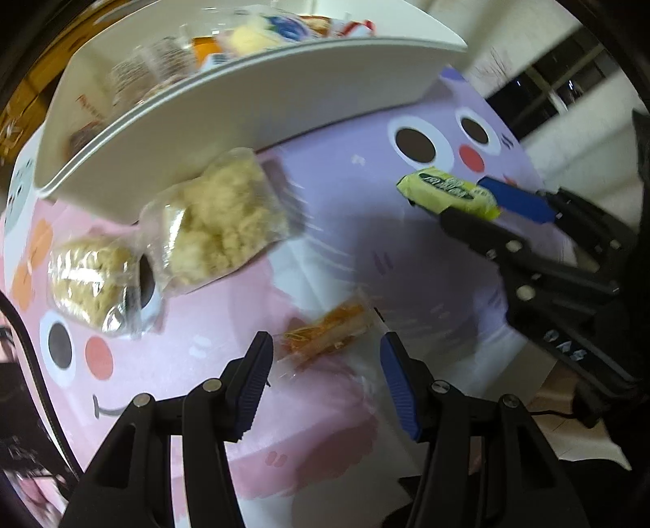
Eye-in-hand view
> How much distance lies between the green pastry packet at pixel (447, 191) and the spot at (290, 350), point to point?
0.14 m
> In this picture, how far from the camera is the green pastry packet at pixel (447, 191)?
0.14 m
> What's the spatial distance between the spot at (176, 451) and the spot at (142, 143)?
0.19 m
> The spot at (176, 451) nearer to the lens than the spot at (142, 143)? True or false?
false
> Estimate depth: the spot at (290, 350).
0.14 m
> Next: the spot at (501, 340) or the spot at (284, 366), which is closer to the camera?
the spot at (284, 366)
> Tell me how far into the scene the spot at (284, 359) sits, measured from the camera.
0.14 m
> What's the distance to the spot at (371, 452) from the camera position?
0.14 m
